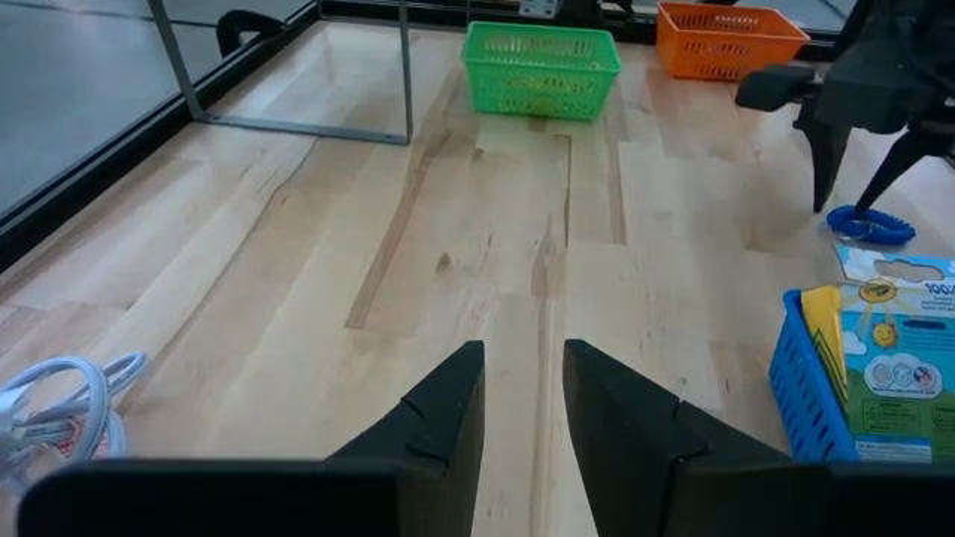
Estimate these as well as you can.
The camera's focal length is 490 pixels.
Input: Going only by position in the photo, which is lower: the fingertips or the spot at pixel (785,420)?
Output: The spot at pixel (785,420) is lower in the photo.
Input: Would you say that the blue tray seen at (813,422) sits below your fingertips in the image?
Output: Yes.
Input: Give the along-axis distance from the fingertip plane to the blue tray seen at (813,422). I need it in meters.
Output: Roughly 0.083m ahead of the tips.
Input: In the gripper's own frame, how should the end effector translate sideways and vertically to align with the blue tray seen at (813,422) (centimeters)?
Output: Shift 13.8cm to the right and 8.1cm down.
